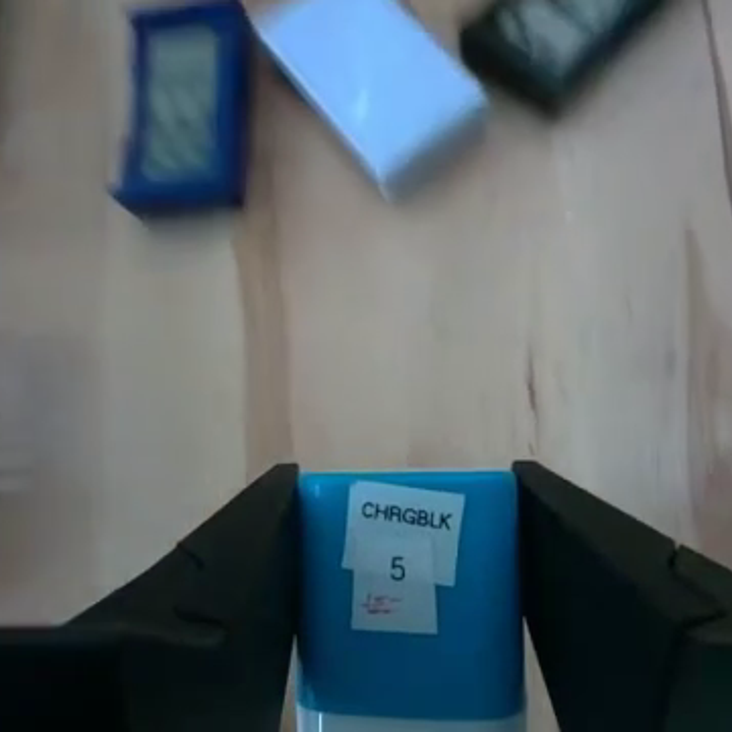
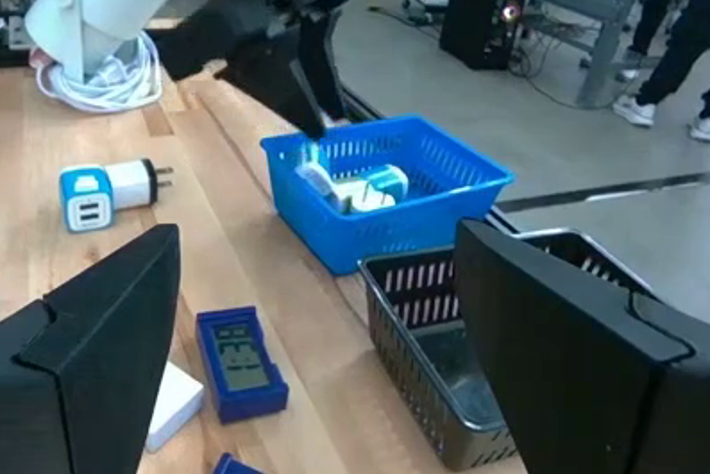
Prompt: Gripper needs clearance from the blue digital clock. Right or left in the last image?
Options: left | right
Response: right

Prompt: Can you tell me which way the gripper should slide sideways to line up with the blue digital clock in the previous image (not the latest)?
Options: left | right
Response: left

